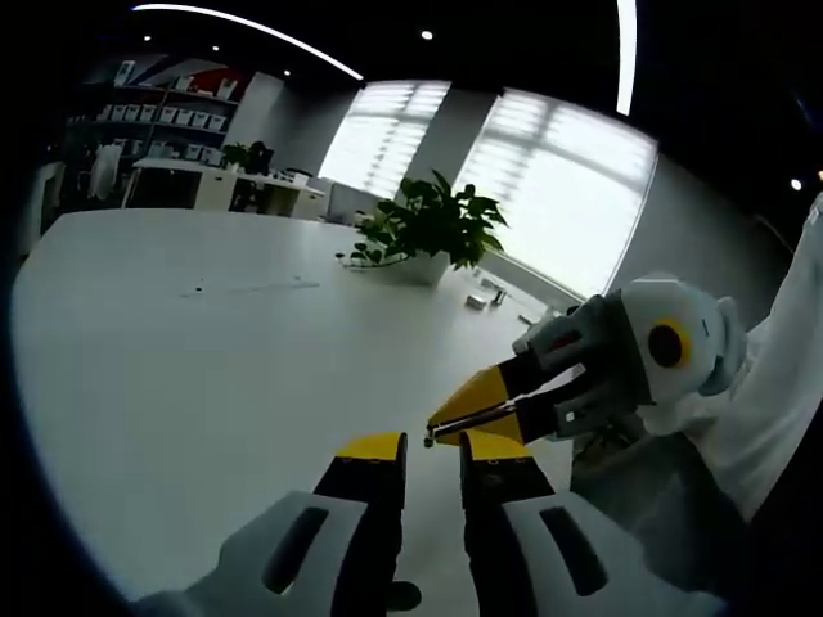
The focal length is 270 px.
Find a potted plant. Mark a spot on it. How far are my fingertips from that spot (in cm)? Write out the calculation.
Where the fingertips would meet: pixel (435, 441), depth: about 11.6 cm
Potted plant: pixel (441, 228), depth: about 81.3 cm
Ahead = object depth - fingertip depth = 81.3 - 11.6 = 69.7 cm
Right of the fingertips: about 3.8 cm
Down from the fingertips: about -32.2 cm
Straight-line distance = sqrt(ahead^2 + right^2 + down^2) = sqrt(69.7^2 + 3.8^2 + (-32.2)^2) = 76.9 cm
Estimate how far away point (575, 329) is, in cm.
14.5
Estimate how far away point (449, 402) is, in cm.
14.0
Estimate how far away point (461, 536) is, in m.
0.18
